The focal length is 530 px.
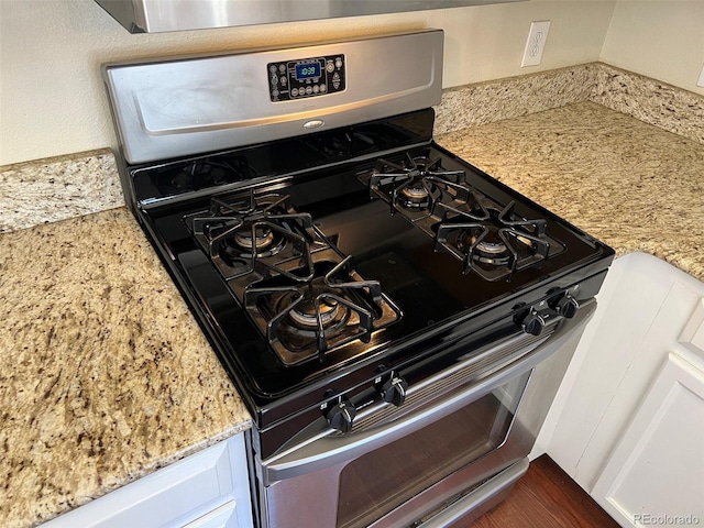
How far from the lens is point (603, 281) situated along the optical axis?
1062 mm

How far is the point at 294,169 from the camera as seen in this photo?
3.73 feet

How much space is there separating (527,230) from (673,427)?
55cm

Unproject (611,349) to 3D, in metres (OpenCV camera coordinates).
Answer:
(0.59, 0.19, 1.21)

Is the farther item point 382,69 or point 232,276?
point 382,69

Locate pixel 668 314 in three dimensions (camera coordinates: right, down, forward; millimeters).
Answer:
(641, 101, 1078)

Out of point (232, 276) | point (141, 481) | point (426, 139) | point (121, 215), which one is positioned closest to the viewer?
point (141, 481)

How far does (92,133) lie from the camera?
99 centimetres

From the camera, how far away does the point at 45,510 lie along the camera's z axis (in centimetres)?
57

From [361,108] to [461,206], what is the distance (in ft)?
0.99

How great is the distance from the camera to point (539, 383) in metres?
1.12

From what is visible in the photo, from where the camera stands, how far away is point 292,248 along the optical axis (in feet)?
3.04

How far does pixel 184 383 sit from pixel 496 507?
1.11m

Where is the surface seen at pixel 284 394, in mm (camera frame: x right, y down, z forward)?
(-85, 164, 667)

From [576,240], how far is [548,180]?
26 centimetres

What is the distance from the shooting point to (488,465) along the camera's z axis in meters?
1.19

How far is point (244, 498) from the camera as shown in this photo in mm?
809

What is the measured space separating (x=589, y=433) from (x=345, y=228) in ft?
2.81

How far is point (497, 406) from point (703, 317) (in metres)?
0.42

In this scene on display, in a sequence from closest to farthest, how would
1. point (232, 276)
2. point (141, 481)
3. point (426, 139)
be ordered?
point (141, 481) < point (232, 276) < point (426, 139)

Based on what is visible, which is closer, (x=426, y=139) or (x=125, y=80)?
(x=125, y=80)

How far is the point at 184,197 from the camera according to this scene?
1.03m

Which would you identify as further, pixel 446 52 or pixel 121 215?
pixel 446 52
